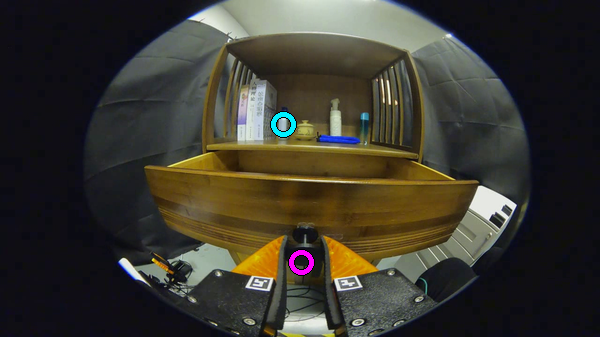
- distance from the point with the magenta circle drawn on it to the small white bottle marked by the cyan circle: 49.7 centimeters
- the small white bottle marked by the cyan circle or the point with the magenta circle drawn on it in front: the point with the magenta circle drawn on it
